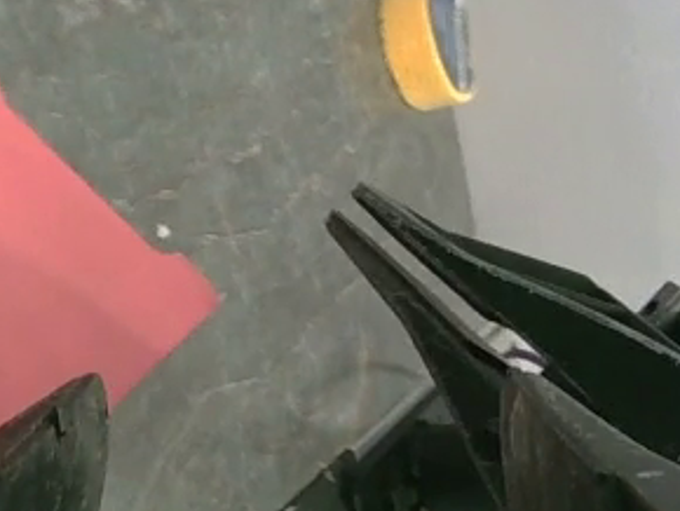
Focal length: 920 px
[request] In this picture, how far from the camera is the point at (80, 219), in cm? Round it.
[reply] Roughly 27 cm.
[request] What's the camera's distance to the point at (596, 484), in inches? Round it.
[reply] Roughly 4 in.
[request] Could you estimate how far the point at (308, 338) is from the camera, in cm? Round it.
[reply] Roughly 51 cm.
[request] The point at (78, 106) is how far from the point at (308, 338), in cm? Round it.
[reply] Roughly 20 cm.
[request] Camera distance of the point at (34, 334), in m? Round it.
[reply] Roughly 0.24 m.
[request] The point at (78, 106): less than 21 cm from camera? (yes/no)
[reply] No.
